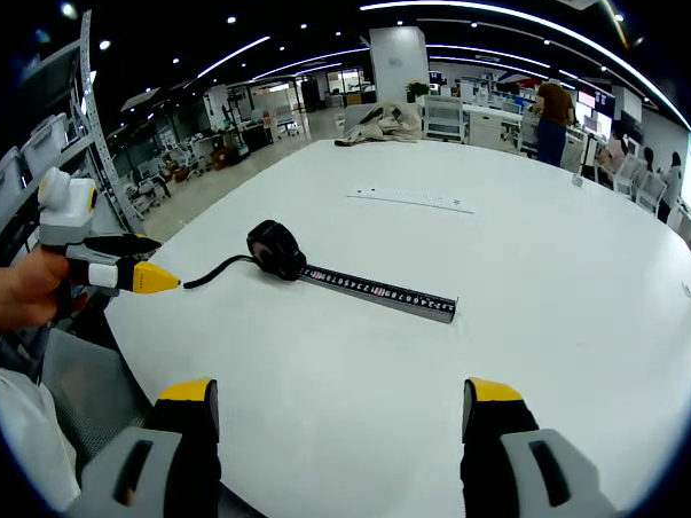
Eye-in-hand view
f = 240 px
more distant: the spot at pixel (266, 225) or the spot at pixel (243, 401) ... the spot at pixel (266, 225)
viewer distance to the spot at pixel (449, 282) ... 328 millimetres
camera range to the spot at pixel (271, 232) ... 341 millimetres
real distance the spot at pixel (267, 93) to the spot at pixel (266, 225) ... 6585 millimetres
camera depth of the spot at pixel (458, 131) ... 2505 millimetres
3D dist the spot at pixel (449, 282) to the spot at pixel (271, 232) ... 269 millimetres
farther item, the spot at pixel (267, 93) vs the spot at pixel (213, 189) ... the spot at pixel (267, 93)
